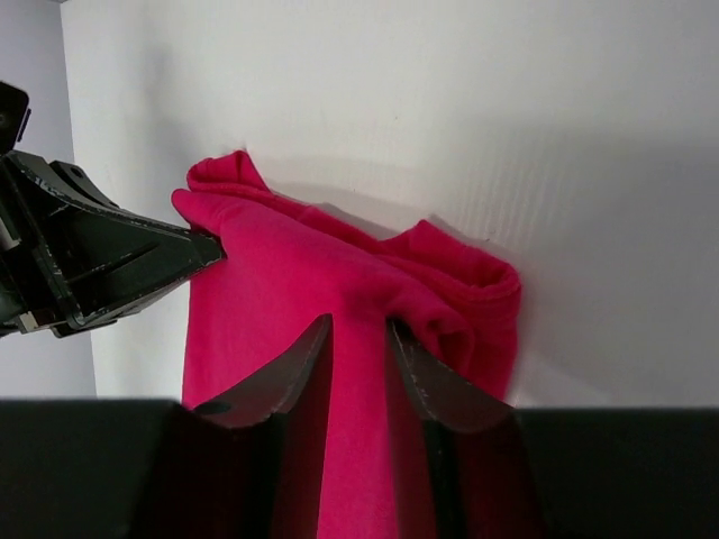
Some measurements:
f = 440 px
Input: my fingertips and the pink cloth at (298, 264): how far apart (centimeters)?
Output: 4.4
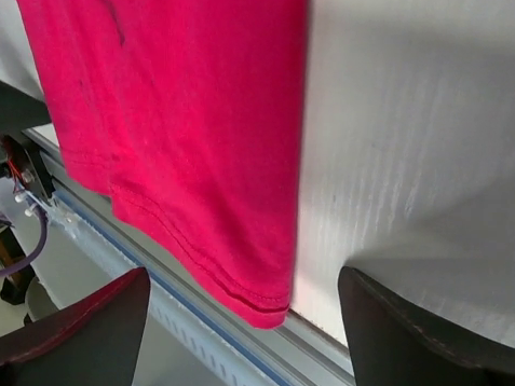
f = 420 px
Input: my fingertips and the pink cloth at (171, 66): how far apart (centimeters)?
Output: 8.1
